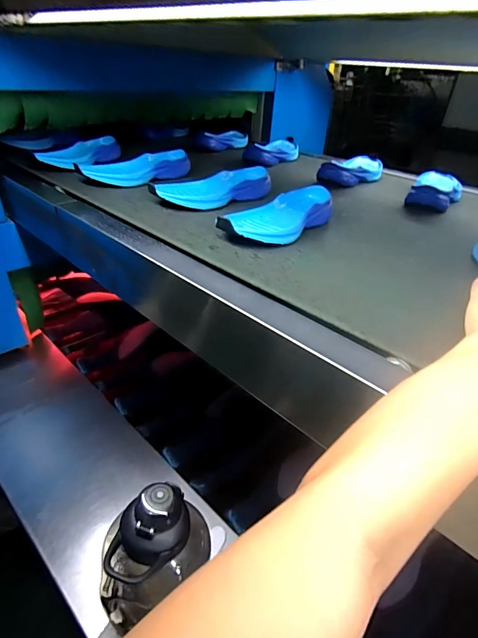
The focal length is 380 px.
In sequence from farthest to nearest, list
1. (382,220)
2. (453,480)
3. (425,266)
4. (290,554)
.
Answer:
(382,220) → (425,266) → (453,480) → (290,554)

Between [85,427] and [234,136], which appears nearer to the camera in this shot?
[85,427]

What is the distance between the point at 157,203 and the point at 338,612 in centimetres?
62.8

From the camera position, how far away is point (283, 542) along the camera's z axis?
165mm

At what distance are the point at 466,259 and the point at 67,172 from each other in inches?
28.95

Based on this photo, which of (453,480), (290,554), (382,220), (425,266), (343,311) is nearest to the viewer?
(290,554)

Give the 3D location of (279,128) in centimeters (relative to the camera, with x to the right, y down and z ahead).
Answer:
(12.4, -58.3, 121.2)

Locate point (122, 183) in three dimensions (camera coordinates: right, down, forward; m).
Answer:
(-0.216, -0.249, 0.722)

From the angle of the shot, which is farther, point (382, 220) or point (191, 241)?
point (382, 220)

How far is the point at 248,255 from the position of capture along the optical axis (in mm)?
503

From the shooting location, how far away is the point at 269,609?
0.145 metres

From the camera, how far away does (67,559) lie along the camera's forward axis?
54.2 centimetres

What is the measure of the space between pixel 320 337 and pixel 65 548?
501mm

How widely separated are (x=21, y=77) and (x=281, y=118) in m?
0.718

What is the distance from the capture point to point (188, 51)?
3.233 ft

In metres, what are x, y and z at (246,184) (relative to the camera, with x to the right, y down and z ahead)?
(0.013, -0.239, 0.700)

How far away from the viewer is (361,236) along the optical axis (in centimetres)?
59.2

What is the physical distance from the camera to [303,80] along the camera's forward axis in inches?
45.15

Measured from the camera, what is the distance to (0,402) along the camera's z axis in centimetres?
77.3

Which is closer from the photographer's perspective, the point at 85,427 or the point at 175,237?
the point at 175,237

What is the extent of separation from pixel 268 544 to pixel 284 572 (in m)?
0.014

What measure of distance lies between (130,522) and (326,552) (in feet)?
1.016

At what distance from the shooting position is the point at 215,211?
657 mm
